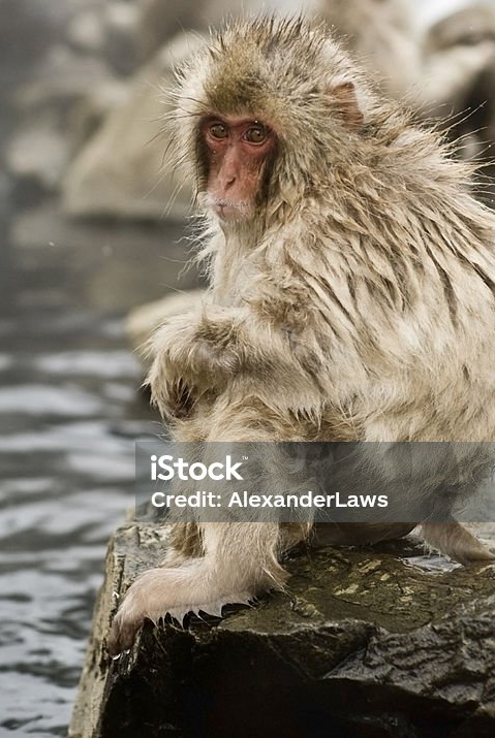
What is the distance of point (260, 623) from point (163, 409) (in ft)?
1.67

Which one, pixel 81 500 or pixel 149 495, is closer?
pixel 149 495

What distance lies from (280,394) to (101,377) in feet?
15.6

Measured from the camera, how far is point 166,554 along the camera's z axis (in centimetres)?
294

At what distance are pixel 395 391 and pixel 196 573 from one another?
1.77 ft

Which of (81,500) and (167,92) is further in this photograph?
(81,500)

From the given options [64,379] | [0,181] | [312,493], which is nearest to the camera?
[312,493]

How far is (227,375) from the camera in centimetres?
254

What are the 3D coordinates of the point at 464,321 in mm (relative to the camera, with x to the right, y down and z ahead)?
(440, -97, 2598)

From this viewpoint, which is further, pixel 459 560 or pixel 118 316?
pixel 118 316

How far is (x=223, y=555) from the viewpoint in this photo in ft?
8.32

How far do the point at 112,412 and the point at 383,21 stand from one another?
13.0 feet

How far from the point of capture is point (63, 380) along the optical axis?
7.09m

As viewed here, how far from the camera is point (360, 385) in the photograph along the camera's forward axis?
2.55 metres

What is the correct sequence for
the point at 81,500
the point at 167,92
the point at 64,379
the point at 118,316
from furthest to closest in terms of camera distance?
the point at 118,316
the point at 64,379
the point at 81,500
the point at 167,92

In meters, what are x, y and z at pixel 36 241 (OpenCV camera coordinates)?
(-2.10, -1.28, 12.60)

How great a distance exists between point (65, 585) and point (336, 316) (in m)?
2.29

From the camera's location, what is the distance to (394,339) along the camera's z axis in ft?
8.40

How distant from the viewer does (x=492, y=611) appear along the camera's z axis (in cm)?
249

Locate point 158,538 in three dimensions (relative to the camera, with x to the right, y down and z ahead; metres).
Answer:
(-0.22, 0.42, 3.15)

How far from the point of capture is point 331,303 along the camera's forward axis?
8.27ft

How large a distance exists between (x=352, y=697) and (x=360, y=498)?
430 millimetres

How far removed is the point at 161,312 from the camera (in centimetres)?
657
